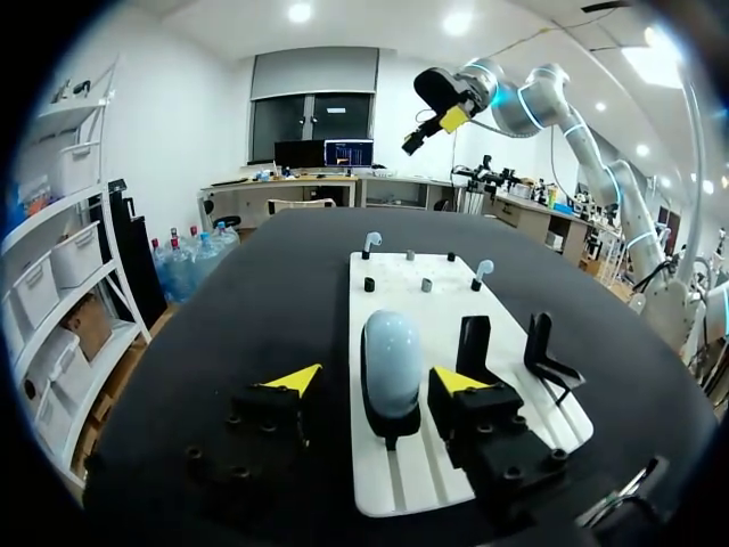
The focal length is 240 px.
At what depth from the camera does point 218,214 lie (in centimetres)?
249.9

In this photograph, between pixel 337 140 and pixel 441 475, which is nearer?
pixel 441 475

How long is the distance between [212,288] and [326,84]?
10.079ft

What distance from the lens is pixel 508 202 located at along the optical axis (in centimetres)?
167.5

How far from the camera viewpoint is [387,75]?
213.7cm

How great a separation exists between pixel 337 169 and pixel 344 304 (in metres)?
2.510

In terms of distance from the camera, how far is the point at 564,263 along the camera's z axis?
39.2cm

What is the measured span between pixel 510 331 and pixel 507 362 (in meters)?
0.045

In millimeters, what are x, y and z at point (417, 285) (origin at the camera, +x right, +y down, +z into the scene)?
(45, 8, 257)

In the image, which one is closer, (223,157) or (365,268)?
(365,268)

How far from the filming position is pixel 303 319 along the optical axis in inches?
8.06

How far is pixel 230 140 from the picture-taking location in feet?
7.325

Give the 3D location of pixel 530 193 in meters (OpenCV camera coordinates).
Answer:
(1.782, -0.981, 2.225)

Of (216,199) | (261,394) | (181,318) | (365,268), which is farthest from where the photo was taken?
(216,199)

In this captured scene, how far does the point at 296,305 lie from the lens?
0.730 feet

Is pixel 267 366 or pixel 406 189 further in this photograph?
pixel 406 189

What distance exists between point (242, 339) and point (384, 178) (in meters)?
2.248

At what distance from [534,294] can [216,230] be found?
1.894 metres

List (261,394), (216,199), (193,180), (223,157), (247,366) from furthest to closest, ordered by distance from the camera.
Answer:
(216,199), (223,157), (193,180), (247,366), (261,394)

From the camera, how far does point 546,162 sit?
257.8cm

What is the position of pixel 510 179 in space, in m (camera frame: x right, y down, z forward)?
(1.209, -0.883, 1.770)

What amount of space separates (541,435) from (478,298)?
16.4cm

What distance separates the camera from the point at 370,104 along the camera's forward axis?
7.812ft
